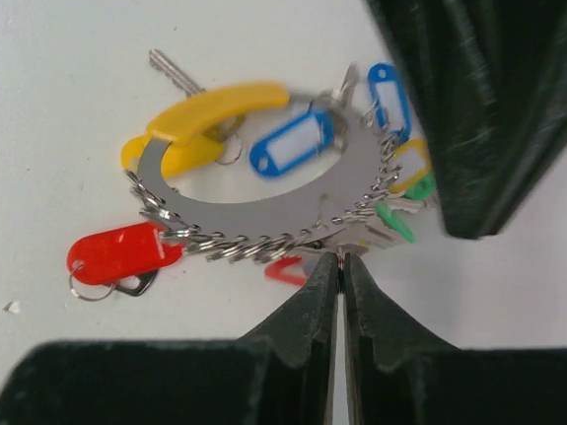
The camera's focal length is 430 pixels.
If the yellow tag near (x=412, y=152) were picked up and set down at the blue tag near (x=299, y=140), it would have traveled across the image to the left.
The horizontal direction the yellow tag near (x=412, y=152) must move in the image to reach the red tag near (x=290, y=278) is left.
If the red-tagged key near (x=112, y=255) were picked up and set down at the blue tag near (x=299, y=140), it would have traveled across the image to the right.
